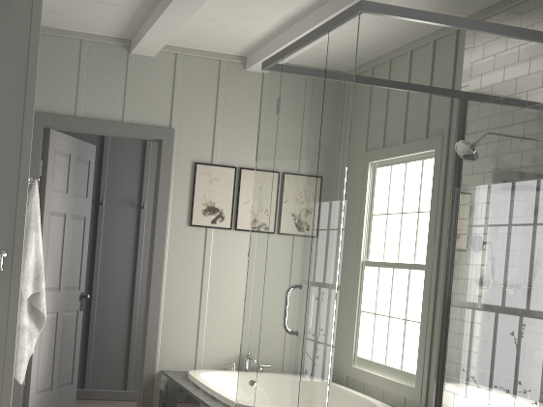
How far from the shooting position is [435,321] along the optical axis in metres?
3.53

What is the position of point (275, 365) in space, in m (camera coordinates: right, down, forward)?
(0.02, 0.76, 3.96)

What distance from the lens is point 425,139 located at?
3.54 metres

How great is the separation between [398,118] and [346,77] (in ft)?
0.86

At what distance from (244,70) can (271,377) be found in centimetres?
295

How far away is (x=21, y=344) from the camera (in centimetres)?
487

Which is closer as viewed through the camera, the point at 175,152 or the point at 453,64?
the point at 453,64

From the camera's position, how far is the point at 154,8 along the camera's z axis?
5.27 m

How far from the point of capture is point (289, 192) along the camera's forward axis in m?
4.02

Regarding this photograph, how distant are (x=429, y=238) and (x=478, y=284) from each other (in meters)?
0.30

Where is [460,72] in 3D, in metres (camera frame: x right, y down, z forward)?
(0.77, -0.53, 3.60)

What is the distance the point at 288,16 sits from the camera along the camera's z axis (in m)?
5.26

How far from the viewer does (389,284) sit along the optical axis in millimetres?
3466

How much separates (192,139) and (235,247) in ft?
2.76

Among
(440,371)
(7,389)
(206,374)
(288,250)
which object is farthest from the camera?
(206,374)

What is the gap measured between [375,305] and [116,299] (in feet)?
13.8

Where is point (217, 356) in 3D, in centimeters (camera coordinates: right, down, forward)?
(-40, 112, 618)

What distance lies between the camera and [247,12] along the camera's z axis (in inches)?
206

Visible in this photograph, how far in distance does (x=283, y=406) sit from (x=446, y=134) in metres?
1.38

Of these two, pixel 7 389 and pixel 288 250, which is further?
pixel 7 389

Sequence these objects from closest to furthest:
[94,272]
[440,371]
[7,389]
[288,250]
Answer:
[440,371] < [288,250] < [7,389] < [94,272]

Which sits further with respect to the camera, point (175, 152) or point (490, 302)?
point (175, 152)

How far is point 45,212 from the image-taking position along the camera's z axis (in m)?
5.89
